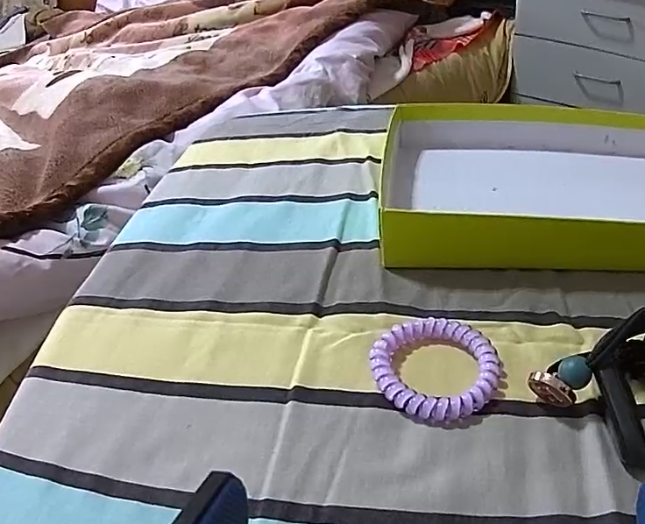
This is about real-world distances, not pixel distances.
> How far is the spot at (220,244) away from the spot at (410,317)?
Estimated: 12.8cm.
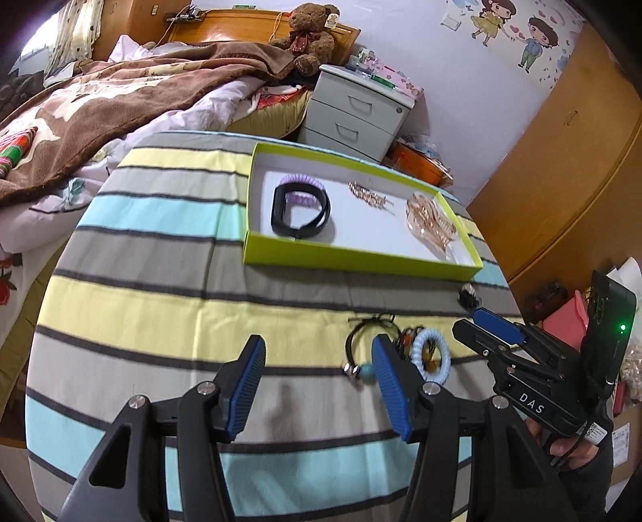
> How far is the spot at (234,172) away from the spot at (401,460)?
Estimated: 31.9cm.
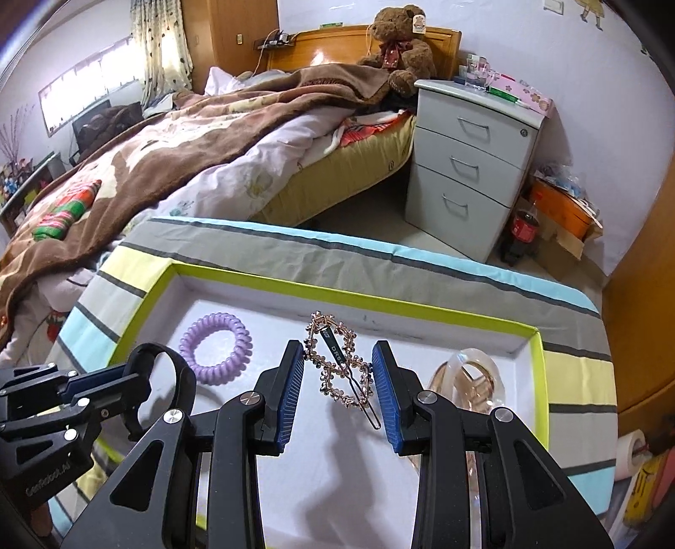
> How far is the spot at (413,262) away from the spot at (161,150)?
Estimated: 74.6cm.
